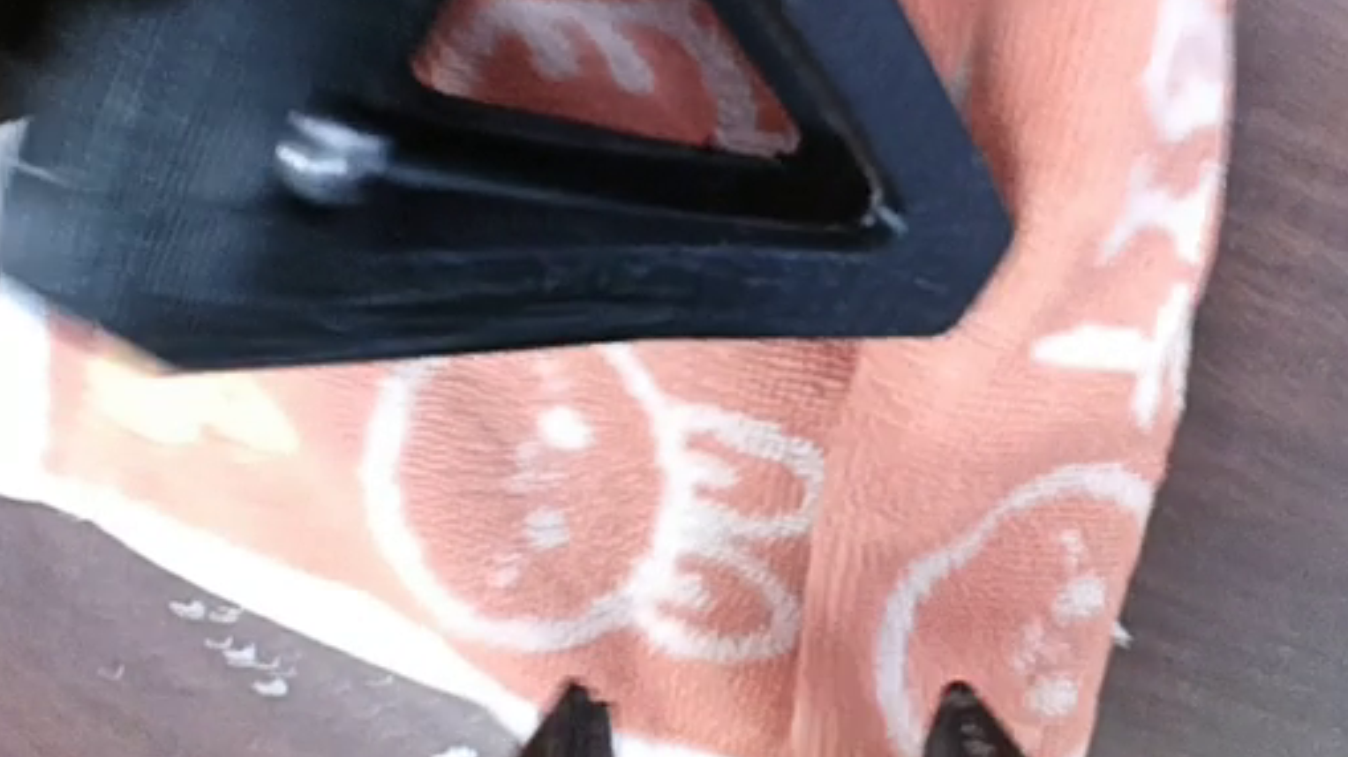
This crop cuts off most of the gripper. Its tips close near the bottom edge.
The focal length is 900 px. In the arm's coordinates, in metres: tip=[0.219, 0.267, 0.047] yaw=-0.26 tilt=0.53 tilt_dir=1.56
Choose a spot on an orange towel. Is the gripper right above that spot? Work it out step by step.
Orange towel: at (758, 541)
Going straight down, the gripper lands at: (771, 714)
Error right in the picture ~ -0.005 m
Error up in the picture ~ 0.017 m
Picture right, in the arm's axes = (cos(yaw), sin(yaw)) = (cos(-0.26), sin(-0.26)) = (0.966, -0.257)
Picture up, in the arm's axes = (-sin(yaw), cos(yaw)) = (0.257, 0.966)
Move = error right * picture right + error up * picture up = -0.005 * (0.966, -0.257) + 0.017 * (0.257, 0.966) = (0.000, 0.018) m
New position = tip + move = (0.219, 0.267) + (0.000, 0.018) = (0.219, 0.285) m
Length of the move = sqrt(0.000**2 + 0.018**2) = 0.018 m
Lined up (within 0.02 m)? 0.018 < 0.02, so yes
